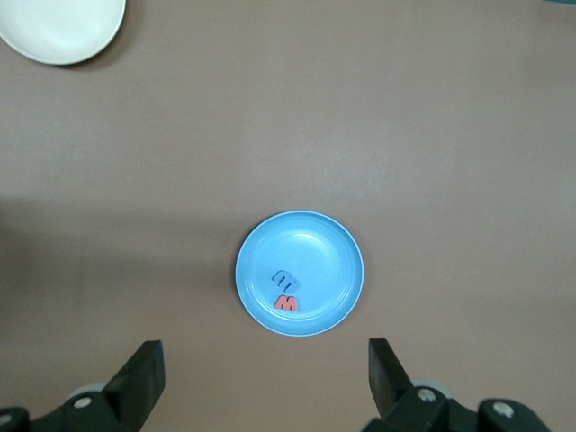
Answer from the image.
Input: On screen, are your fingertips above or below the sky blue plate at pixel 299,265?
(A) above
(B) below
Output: B
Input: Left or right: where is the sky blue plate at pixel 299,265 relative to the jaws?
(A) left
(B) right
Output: B
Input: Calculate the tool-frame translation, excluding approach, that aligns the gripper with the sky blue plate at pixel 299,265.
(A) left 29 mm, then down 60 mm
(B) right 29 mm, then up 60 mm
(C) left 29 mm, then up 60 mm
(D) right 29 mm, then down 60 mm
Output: D
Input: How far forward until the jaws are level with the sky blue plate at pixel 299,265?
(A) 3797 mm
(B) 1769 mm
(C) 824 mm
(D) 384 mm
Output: D
